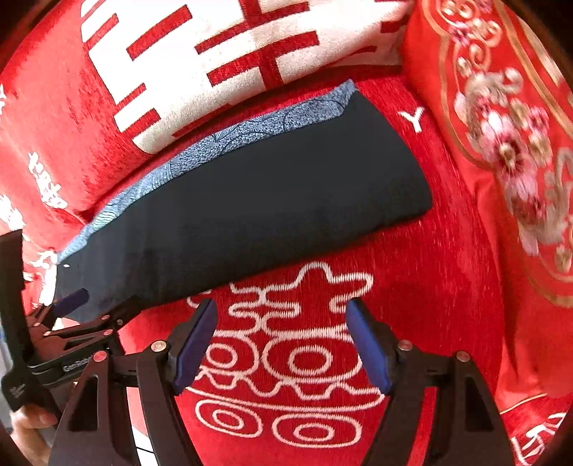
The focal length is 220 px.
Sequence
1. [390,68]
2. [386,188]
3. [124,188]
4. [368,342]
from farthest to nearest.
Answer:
[124,188]
[390,68]
[386,188]
[368,342]

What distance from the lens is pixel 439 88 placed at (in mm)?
117

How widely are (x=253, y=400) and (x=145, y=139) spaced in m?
0.324

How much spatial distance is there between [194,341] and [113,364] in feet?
0.134

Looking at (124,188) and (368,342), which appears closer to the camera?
(368,342)

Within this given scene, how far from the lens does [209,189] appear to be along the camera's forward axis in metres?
0.207

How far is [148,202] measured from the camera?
244 millimetres

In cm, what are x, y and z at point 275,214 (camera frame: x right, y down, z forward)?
(-0.5, -2.1, 17.5)

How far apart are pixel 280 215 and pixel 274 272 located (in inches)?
1.99

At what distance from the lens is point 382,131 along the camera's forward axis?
14.9 cm

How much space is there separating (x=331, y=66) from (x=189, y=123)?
0.641ft

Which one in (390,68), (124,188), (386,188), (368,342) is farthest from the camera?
(124,188)

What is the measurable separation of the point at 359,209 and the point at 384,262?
49 millimetres

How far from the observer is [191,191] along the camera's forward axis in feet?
0.710

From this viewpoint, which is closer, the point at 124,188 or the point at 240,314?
the point at 240,314

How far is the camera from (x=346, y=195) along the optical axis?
15.4 cm

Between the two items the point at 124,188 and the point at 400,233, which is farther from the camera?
the point at 124,188

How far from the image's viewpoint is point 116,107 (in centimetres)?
16.8

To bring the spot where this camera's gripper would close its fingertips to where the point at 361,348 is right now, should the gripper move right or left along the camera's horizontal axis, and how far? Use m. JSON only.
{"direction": "right", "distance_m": 0.036}

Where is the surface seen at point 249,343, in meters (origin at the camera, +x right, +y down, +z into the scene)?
(-0.029, 0.093, 0.182)

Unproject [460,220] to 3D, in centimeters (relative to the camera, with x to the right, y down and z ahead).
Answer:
(15.1, -1.7, 13.9)

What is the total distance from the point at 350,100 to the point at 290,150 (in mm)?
80

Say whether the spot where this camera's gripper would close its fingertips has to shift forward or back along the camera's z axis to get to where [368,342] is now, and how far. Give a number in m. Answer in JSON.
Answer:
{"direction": "back", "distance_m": 0.048}

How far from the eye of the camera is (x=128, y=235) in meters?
0.243

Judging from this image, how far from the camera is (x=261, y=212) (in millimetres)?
180

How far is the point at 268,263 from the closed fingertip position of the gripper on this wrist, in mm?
51

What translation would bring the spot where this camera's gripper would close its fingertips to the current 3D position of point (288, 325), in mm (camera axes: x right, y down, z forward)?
(5, 35, 46)
